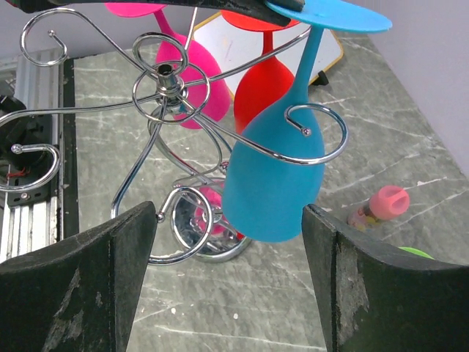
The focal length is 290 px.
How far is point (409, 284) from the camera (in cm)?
5.9
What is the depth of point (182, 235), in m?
0.469
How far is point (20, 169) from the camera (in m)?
0.507
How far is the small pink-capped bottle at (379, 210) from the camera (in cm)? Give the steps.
Actual size ≈ 3.7 cm
Edge pixels: (370, 199), (387, 220)
Size in pixels = √((387 - 370)² + (220 - 199)²) = 27 px
Depth = focal length · actual size / size in pixels = 290 · 3.7 / 27 = 39.7 cm
